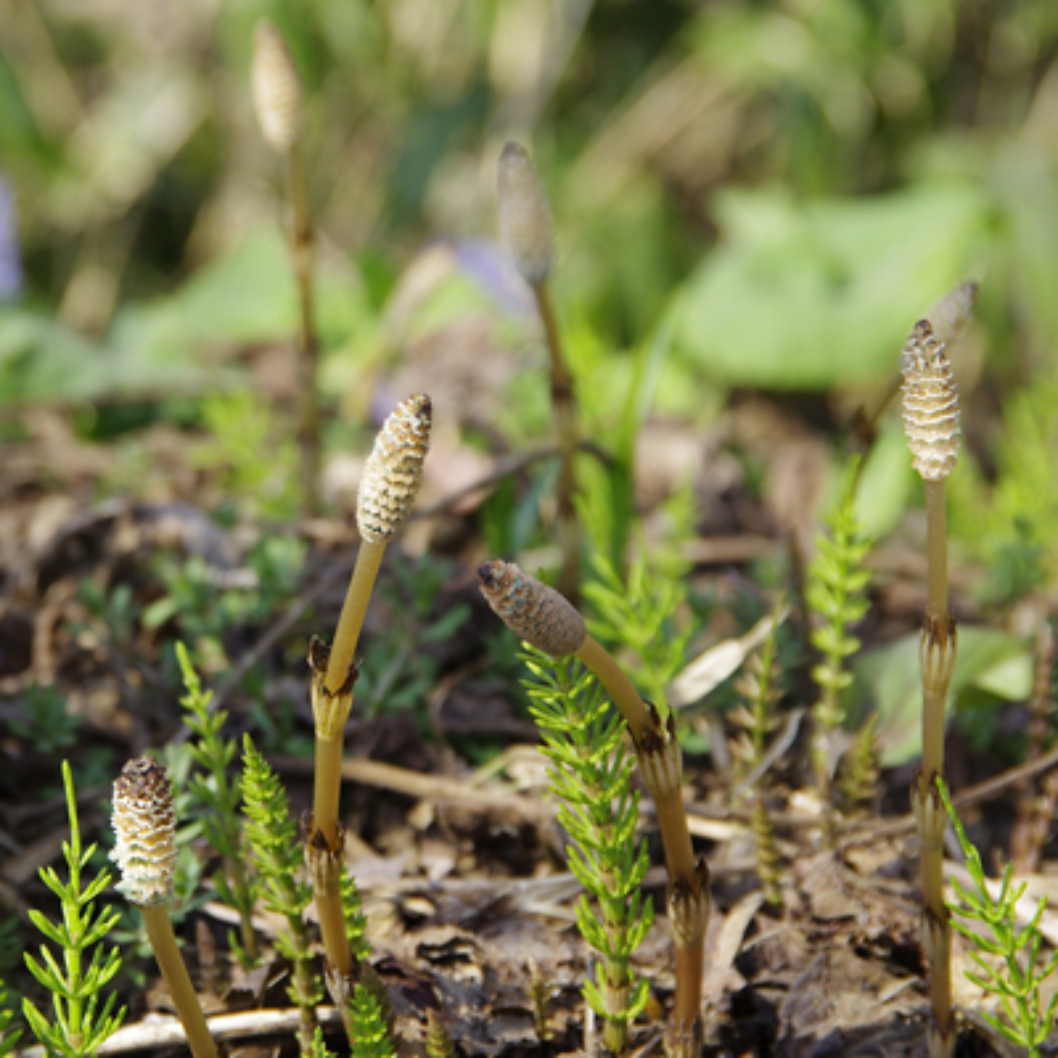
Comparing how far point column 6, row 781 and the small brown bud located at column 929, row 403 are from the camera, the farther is point column 6, row 781.
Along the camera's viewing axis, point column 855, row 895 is 41 centimetres out.
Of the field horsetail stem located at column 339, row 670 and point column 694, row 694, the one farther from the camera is point column 694, row 694.
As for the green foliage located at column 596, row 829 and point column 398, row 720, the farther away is point column 398, row 720.
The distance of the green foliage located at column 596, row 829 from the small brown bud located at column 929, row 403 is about 10 centimetres.
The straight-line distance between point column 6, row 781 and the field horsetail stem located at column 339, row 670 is 17 centimetres.
